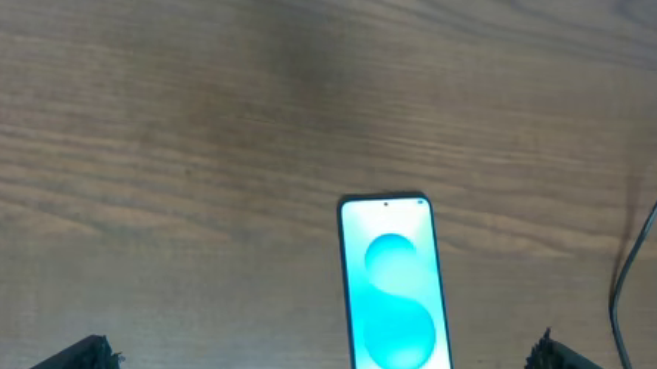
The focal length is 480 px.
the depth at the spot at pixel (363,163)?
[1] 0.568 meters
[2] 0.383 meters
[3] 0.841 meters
2
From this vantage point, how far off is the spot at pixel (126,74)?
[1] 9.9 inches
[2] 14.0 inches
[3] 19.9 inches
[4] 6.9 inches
2
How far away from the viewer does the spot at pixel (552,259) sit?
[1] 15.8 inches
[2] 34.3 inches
1
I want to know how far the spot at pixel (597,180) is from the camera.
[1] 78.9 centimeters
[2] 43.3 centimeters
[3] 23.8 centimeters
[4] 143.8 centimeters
2
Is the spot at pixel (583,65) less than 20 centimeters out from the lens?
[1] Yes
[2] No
2
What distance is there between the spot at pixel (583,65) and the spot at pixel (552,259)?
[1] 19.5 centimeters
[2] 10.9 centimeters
1
